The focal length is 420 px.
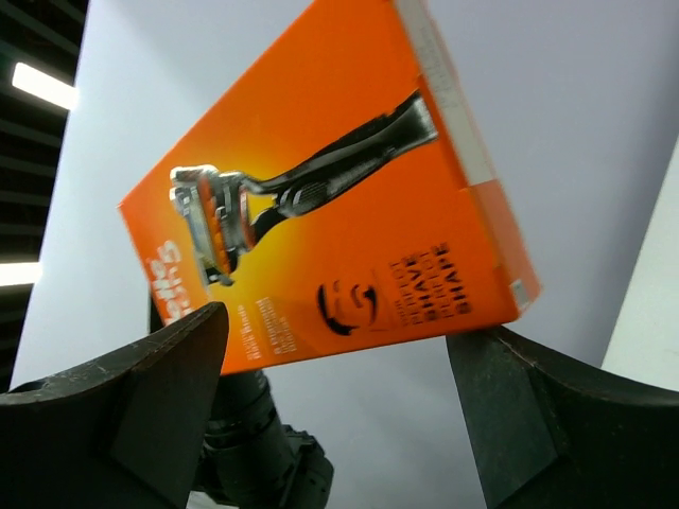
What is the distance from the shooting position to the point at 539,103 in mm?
607

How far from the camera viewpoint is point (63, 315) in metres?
0.726

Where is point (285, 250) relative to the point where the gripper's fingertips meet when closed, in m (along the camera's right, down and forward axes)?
(-0.016, -0.020, 0.004)

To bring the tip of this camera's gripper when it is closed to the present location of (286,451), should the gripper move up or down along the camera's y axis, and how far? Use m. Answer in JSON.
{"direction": "down", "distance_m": 0.134}

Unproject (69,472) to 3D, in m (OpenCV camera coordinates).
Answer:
(-0.042, 0.034, 0.064)

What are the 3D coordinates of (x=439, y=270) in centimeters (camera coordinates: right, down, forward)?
(2.8, 0.5, 11.4)

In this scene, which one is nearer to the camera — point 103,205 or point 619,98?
point 619,98

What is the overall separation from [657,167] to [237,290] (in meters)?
0.661

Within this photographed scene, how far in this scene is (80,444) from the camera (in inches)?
2.58

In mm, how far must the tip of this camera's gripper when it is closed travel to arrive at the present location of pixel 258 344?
47

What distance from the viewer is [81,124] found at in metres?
0.707

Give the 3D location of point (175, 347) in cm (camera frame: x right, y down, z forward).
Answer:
(-4.0, 2.3, 10.2)

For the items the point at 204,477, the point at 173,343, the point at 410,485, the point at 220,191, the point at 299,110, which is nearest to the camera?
the point at 173,343

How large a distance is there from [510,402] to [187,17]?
768 mm

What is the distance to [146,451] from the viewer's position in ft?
0.288

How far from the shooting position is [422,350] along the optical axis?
2.114 feet

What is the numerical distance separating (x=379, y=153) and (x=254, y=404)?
0.750 ft

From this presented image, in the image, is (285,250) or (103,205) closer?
(285,250)

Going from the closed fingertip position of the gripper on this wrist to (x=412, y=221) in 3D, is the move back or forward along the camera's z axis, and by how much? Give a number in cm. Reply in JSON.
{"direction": "back", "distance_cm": 3.3}

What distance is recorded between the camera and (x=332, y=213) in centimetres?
13.4

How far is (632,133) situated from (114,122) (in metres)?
0.809

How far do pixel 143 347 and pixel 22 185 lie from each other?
232.2 cm

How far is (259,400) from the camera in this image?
0.962 feet

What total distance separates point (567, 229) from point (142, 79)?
712mm

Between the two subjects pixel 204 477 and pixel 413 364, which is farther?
pixel 413 364

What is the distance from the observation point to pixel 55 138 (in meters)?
2.027

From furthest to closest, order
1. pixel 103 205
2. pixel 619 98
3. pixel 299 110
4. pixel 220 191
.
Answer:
pixel 103 205 → pixel 619 98 → pixel 220 191 → pixel 299 110
